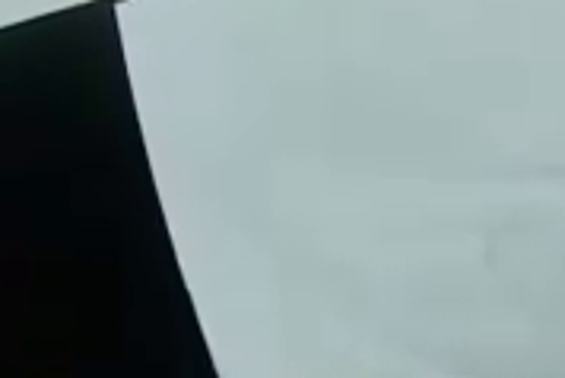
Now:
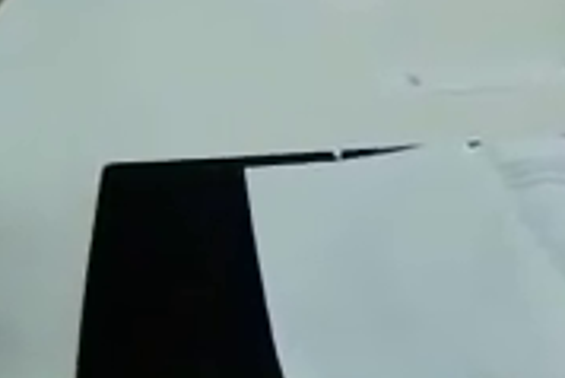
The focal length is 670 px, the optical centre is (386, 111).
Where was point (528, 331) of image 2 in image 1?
out of view
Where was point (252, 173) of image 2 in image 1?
[126, 6]
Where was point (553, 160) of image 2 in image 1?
out of view
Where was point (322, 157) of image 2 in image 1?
out of view
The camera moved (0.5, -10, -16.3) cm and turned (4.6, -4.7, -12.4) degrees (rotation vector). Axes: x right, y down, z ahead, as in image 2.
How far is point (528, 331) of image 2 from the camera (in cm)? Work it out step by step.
Match in image 1: out of view, so can't triangulate
Depth by eye ≈ 36.7 cm
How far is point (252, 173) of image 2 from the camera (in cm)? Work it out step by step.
Match in image 1: (126, 6)
Lens distortion: too large to triangulate
Depth by eye ≈ 50.3 cm
